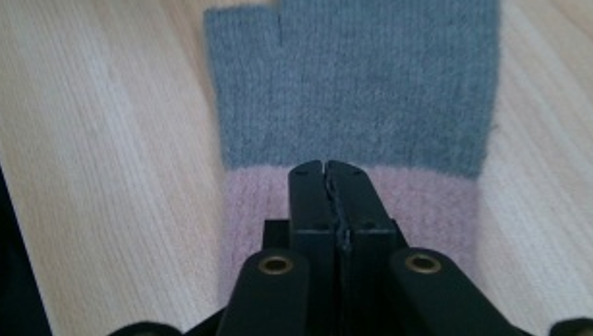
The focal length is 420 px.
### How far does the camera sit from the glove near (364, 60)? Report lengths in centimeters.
15.3 centimeters

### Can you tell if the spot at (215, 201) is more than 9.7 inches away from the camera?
Nope

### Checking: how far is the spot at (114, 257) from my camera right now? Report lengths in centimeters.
14.9 centimeters

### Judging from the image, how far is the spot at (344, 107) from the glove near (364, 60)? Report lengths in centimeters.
1.9 centimeters

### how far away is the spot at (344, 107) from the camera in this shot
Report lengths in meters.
0.150 meters

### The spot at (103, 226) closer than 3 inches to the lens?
Nope

